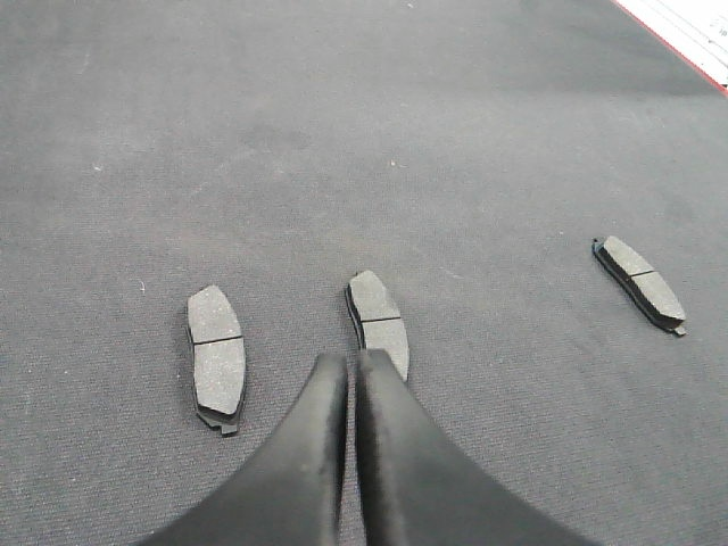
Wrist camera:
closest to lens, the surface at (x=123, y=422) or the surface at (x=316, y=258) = The surface at (x=123, y=422)
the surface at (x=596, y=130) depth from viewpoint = 71.3 cm
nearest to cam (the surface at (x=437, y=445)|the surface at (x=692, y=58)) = The surface at (x=437, y=445)
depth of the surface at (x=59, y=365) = 35.8 cm
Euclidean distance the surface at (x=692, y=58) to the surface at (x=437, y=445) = 109.7 cm
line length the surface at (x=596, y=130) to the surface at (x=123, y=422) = 63.5 cm
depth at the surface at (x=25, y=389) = 34.3 cm
